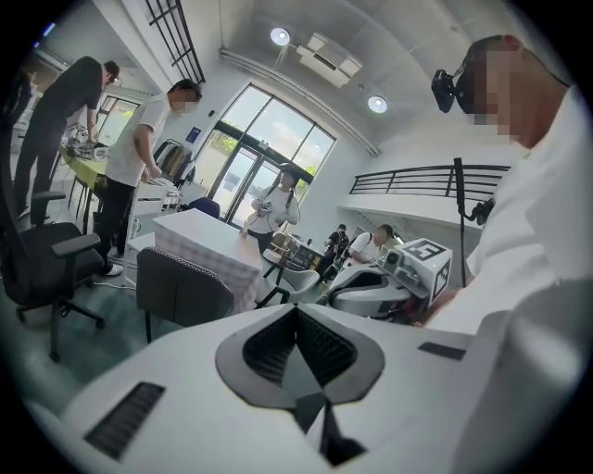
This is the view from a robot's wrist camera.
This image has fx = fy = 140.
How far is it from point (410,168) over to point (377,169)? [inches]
approx. 44.8 inches
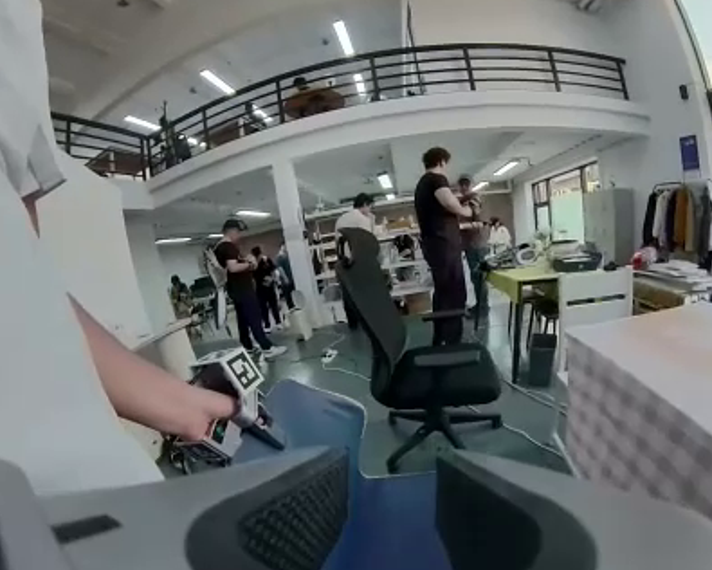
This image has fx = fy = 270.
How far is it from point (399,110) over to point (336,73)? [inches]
approx. 53.1 inches
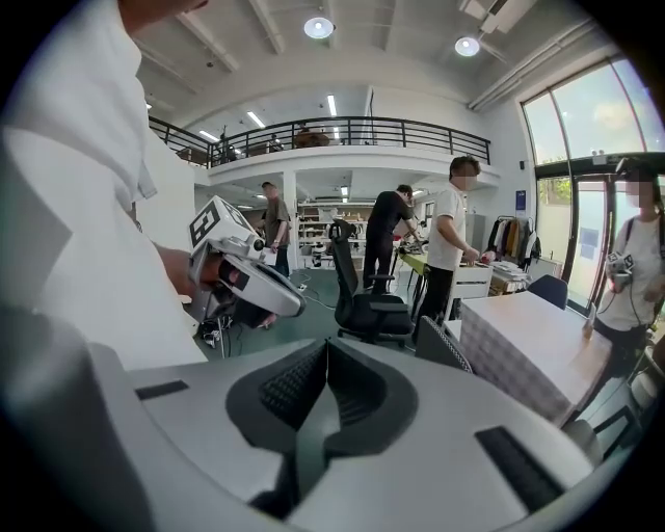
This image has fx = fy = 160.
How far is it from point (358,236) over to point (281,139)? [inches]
approx. 125.3 inches
